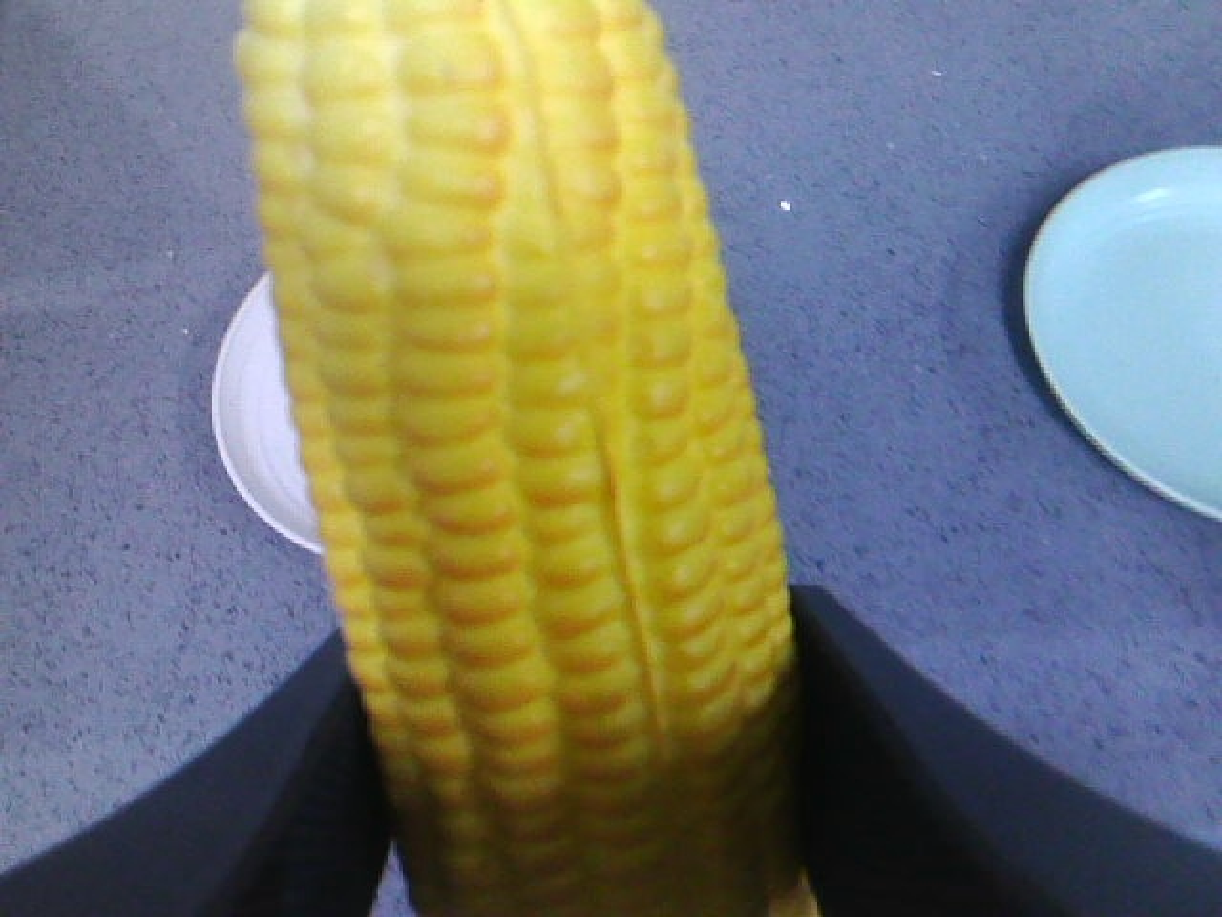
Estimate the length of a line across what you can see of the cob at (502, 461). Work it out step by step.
True span ≈ 4.4 cm
Endpoints: (314, 501), (755, 409)
Span in pixels = √((755 − 314)² + (501 − 409)²) = 450 px
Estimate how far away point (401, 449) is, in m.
0.082
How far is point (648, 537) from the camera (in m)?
0.086
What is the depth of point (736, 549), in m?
0.092
